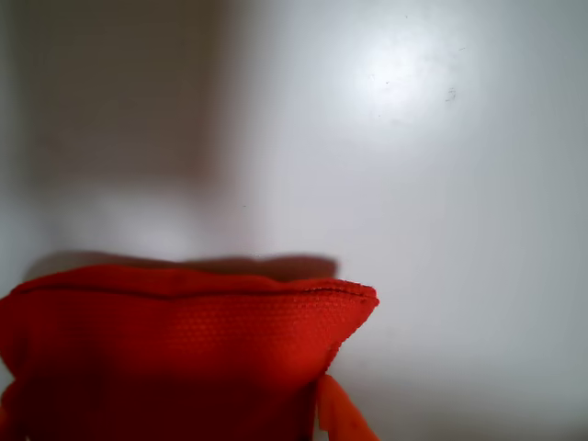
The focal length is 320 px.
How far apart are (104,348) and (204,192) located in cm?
6.1

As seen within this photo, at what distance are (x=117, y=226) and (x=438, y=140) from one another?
0.312ft

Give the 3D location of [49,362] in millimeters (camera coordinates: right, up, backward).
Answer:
(-79, -45, -103)

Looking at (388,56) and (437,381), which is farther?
(437,381)

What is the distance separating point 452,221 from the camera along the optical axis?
96mm

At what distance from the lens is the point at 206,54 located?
7.7cm

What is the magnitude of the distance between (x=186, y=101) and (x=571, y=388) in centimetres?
18.6

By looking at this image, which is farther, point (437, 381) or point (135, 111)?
point (437, 381)

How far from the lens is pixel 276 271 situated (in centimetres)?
10.4

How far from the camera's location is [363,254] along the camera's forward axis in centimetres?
10.1

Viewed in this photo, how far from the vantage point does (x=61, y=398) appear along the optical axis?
106mm

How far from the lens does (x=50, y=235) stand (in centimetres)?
9.6

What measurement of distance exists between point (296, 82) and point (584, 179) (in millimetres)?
88

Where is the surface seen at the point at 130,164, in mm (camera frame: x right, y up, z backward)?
(-44, 17, -88)

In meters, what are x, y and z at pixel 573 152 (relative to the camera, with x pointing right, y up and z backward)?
(0.079, 0.021, -0.089)

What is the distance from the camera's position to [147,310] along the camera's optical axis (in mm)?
97

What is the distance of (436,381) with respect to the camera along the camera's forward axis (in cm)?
12.9

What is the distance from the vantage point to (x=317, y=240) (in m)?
0.099

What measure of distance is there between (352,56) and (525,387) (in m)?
0.148

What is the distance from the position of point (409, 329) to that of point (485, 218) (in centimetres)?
4.8
